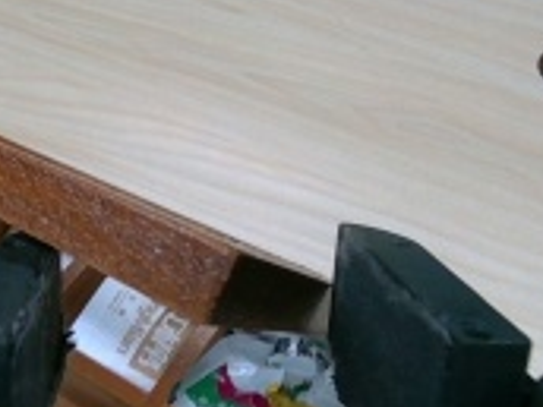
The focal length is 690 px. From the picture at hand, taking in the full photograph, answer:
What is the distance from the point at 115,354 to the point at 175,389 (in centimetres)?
3.4

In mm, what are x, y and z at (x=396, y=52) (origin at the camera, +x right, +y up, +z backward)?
(72, 91, -441)

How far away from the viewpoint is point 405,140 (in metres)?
0.39

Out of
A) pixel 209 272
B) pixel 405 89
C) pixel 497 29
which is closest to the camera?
pixel 209 272

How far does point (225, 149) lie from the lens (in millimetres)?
391

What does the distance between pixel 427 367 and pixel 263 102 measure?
34.8 centimetres

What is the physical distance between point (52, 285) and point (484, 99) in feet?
1.20

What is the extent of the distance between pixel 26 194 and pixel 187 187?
29.6cm

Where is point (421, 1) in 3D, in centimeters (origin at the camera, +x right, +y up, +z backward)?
(9.3, 13.0, -47.3)

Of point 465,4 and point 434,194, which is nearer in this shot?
point 434,194

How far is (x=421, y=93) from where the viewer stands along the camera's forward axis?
416 mm

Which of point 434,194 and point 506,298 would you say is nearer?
point 506,298

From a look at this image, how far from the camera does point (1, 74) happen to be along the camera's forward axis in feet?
1.46

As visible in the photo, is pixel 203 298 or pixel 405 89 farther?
pixel 405 89

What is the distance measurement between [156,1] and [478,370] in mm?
461

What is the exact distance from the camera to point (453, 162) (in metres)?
0.38

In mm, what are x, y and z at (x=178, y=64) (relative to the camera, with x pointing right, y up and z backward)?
(-61, 89, -443)

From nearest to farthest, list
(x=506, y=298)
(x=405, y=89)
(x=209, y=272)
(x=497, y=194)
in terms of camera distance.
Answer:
1. (x=209, y=272)
2. (x=506, y=298)
3. (x=497, y=194)
4. (x=405, y=89)

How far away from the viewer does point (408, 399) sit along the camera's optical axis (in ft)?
0.26

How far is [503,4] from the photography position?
466 mm

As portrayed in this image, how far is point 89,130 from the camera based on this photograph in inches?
15.93

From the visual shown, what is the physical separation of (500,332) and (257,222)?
28.2 cm

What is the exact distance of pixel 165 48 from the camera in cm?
45.5
